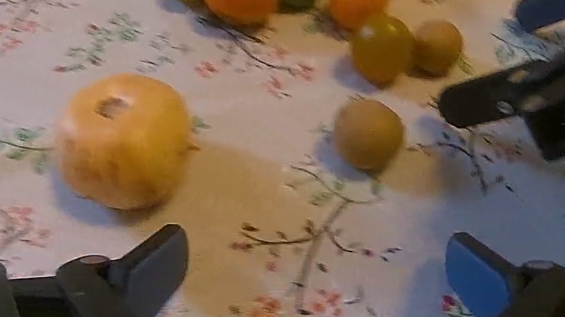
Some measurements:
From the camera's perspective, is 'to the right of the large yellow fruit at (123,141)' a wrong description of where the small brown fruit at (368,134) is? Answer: No
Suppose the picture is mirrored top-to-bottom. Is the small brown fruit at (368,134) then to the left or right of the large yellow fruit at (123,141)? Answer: Right
